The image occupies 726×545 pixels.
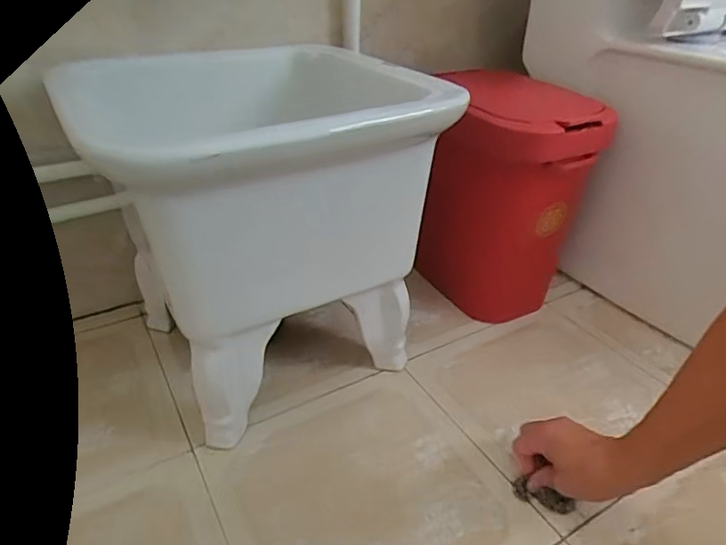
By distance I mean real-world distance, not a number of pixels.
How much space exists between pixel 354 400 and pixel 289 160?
365 mm

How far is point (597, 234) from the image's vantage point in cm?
93.6

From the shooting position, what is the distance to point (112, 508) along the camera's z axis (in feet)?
1.75

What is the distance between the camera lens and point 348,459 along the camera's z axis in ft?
2.00

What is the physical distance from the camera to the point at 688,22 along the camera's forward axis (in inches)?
26.82

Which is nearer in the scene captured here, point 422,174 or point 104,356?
point 422,174

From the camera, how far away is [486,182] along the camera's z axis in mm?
640

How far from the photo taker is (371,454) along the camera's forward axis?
0.62 metres

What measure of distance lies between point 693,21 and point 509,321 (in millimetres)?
486

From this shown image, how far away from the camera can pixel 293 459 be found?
0.60 m

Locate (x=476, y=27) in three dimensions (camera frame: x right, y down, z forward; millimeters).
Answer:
(216, -466, 970)

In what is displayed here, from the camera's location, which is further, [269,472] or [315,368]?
[315,368]

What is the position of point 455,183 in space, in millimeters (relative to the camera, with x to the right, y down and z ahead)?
(113, -109, 625)

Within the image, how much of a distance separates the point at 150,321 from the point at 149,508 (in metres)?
0.31

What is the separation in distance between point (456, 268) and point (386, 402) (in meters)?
0.21

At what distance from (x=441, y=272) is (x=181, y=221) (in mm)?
401

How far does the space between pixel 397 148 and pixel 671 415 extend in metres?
0.34

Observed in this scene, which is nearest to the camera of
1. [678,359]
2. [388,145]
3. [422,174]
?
[388,145]

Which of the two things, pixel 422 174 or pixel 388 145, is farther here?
pixel 422 174

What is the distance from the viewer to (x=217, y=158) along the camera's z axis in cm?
39.0

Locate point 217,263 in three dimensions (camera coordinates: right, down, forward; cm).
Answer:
(-14.3, -0.9, 50.1)

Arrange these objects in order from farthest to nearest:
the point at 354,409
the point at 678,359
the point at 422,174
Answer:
the point at 678,359
the point at 354,409
the point at 422,174

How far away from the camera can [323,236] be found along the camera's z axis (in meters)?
0.55
